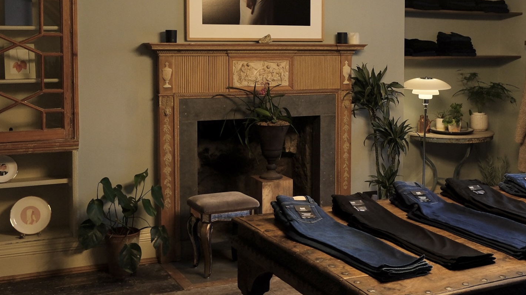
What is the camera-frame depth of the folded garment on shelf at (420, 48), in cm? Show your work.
Edges: (404, 47), (437, 47)
Real size across the line of sight ~ 28.1 cm
Size in pixels = 437 - 404 = 33 px
Focal length ~ 660 px
Distance = focal length * real size / size in pixels = 660 * 28.1 / 33 = 562.0 cm
